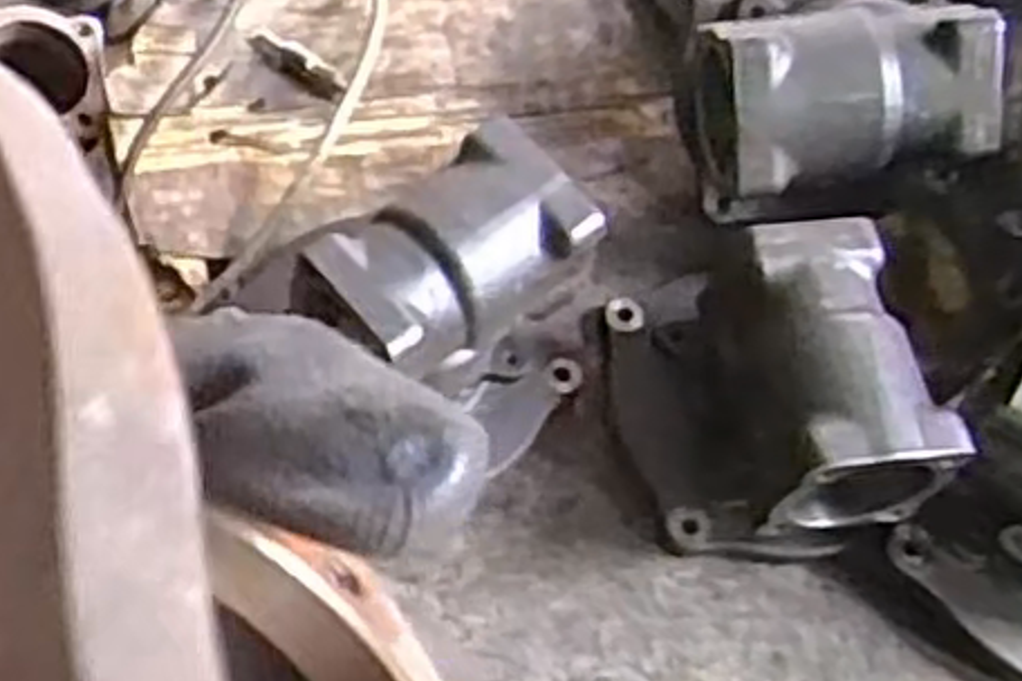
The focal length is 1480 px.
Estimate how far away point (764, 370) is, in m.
0.636
